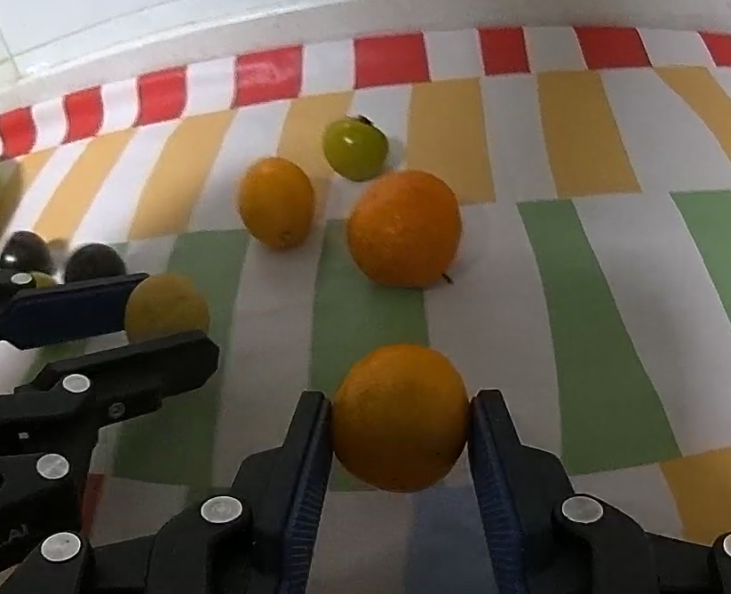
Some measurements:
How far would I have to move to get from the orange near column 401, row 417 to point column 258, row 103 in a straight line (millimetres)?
249 mm
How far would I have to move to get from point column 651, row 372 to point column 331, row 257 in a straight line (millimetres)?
125 mm
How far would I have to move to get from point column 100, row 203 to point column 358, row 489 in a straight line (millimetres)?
211 mm
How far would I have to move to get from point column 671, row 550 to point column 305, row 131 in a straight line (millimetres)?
254 mm
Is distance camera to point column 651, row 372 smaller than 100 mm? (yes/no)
No
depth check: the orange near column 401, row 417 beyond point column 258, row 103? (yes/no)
No
